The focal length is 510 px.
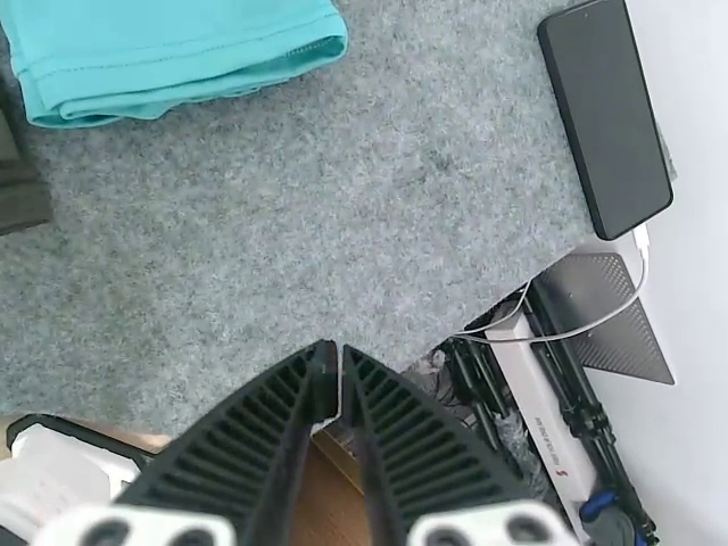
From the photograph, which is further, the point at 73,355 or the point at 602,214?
the point at 602,214

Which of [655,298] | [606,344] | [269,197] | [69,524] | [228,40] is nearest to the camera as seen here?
[69,524]

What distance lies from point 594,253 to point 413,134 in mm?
754

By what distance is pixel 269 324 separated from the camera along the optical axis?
285 mm

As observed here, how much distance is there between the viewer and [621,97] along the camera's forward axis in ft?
1.265

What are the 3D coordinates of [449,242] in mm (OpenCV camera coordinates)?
(49, -20, 333)

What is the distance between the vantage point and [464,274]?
0.340 metres

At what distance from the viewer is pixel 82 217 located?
0.243m

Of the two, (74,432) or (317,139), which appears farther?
(317,139)

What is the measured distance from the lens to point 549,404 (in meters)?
1.153

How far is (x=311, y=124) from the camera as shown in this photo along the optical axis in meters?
0.289

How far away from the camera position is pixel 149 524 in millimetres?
71

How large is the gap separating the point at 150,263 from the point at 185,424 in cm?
8.6

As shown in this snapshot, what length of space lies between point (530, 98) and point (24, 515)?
1.156 ft

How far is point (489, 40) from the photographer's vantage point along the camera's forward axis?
33.6 cm

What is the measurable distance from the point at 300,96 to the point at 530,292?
919mm

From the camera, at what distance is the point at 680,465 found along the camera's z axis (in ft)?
3.538

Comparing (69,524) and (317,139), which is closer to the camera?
(69,524)

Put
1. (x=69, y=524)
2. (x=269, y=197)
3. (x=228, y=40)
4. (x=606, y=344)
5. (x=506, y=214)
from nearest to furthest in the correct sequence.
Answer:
(x=69, y=524) → (x=228, y=40) → (x=269, y=197) → (x=506, y=214) → (x=606, y=344)

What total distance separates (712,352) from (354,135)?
86.2 centimetres

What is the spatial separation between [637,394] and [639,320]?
0.651 feet

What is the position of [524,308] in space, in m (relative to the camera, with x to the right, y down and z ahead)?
(0.328, 0.077, 1.124)

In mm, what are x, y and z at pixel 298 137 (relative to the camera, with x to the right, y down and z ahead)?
(-43, -76, 286)
